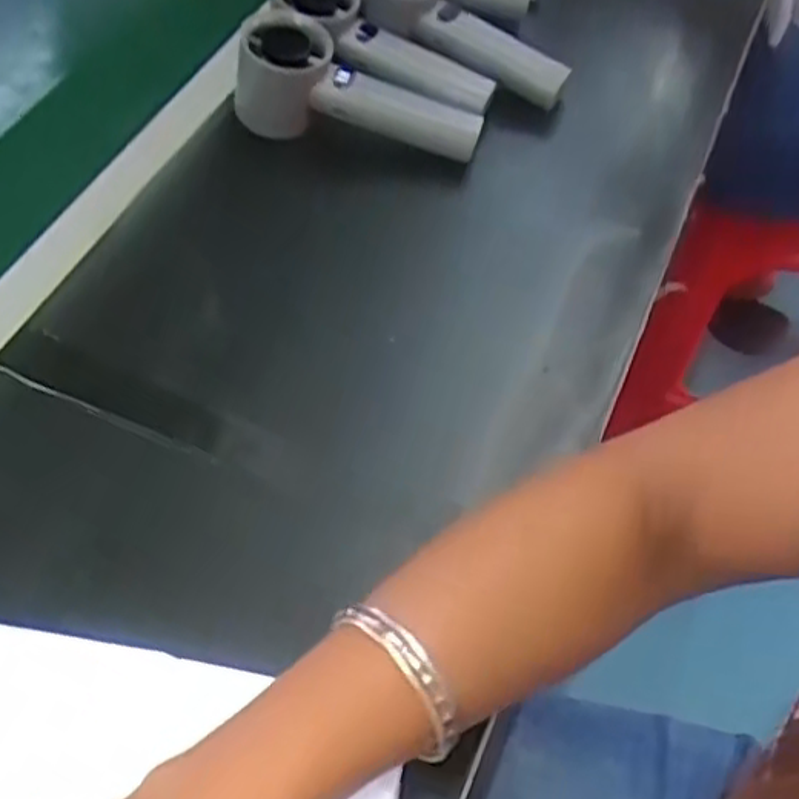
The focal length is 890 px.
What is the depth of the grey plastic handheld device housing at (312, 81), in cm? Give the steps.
Opposite edges: (233, 90), (483, 122)
Physical size: about 16.2 cm
Size in the image = sqrt((483 - 233)^2 + (122 - 90)^2) = 252 px
Depth = focal length * physical size / size in the image = 890 * 16.2 / 252 = 57.2 cm
